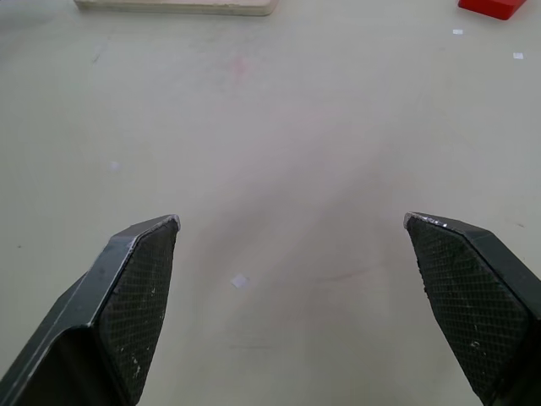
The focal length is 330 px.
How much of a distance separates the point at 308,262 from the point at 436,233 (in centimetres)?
5.6

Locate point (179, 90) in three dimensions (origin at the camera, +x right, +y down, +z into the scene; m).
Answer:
(-0.051, -0.066, 0.195)

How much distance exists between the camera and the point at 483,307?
0.066 metres

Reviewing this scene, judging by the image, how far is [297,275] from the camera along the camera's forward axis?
5.06 inches

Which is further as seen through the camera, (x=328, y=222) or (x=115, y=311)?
(x=328, y=222)

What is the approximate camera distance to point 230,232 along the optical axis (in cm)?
14.2

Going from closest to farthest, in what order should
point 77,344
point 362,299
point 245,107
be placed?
point 77,344, point 362,299, point 245,107

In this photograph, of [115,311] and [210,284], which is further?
[210,284]

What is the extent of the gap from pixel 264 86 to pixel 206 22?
87mm

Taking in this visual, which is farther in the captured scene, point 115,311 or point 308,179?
point 308,179

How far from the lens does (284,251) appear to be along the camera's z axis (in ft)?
0.443

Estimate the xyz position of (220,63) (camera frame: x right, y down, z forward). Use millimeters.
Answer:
(-28, -86, 205)

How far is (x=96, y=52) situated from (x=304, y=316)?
229 mm

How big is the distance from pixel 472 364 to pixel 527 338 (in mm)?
17

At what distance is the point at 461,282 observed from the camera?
0.073m

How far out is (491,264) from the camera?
2.58 inches

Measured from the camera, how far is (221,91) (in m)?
0.189

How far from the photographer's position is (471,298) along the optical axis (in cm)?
7.0

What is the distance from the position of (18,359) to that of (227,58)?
0.193 m

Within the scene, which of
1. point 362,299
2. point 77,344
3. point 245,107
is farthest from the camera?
point 245,107

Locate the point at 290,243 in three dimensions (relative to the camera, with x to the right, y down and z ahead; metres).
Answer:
(0.010, 0.017, 0.136)

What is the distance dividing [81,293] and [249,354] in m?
0.069

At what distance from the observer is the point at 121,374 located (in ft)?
0.203
